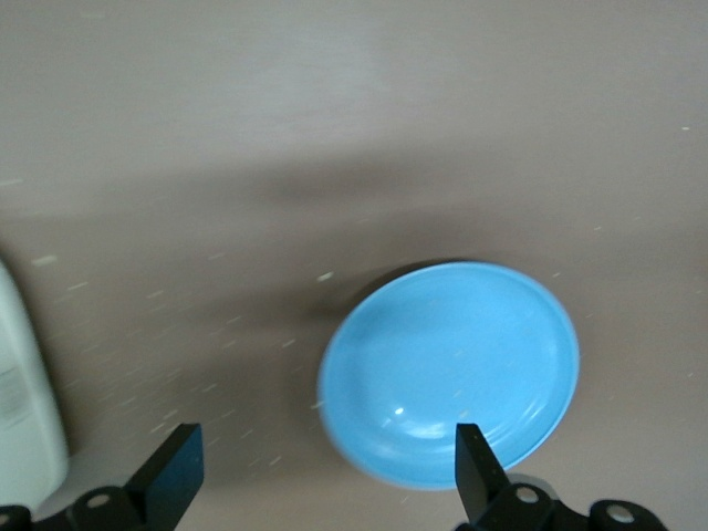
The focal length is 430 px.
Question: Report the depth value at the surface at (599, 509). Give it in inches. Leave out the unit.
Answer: 3.8

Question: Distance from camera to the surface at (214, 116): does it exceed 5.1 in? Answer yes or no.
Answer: yes

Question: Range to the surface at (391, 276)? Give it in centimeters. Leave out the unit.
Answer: 32.1

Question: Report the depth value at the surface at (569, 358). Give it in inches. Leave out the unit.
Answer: 13.1

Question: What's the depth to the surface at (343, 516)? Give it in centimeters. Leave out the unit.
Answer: 39.3

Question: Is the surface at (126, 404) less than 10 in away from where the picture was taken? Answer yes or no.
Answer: no

